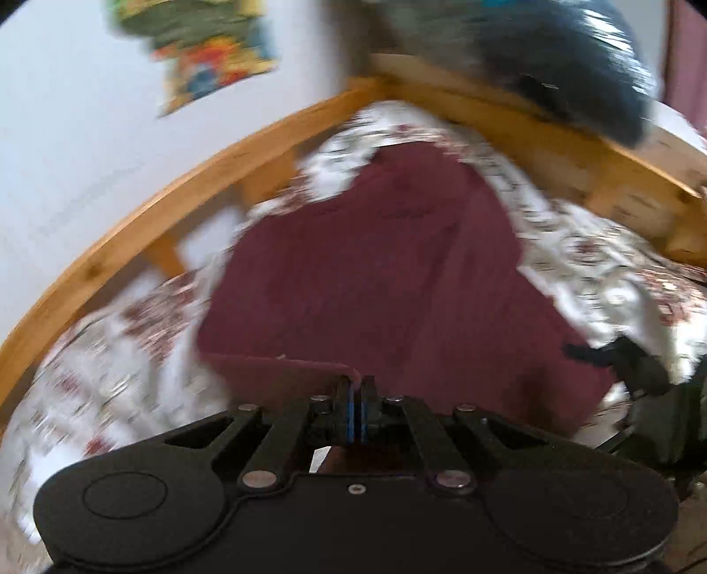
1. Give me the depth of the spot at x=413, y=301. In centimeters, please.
The depth is 43.6cm.
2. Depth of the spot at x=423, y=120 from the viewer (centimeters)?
I'd say 50.6cm.
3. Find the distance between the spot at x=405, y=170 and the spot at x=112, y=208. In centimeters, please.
The distance is about 45.8cm.
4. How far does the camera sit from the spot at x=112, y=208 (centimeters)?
Around 38.4cm.
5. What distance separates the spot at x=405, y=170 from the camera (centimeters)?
It's 47.4cm away.
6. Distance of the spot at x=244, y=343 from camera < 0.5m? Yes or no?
yes
